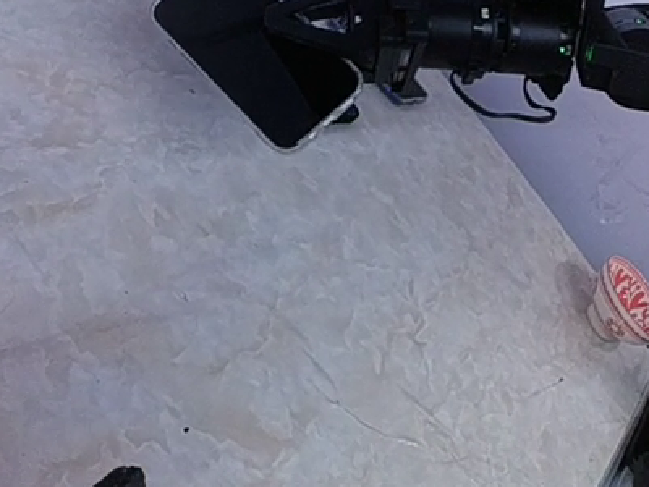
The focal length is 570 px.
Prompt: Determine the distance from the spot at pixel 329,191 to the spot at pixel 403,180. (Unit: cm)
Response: 10.9 centimetres

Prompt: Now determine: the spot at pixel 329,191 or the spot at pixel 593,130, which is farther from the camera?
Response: the spot at pixel 593,130

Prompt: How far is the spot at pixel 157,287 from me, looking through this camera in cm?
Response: 32.8 centimetres

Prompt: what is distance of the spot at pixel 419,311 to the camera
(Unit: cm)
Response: 45.0 centimetres

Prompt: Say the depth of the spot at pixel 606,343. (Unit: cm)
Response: 59.7 centimetres

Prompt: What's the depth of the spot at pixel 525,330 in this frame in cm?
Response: 52.0 centimetres

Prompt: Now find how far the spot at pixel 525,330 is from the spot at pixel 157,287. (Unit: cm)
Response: 35.1 centimetres

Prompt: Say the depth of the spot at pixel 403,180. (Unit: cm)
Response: 55.0 centimetres

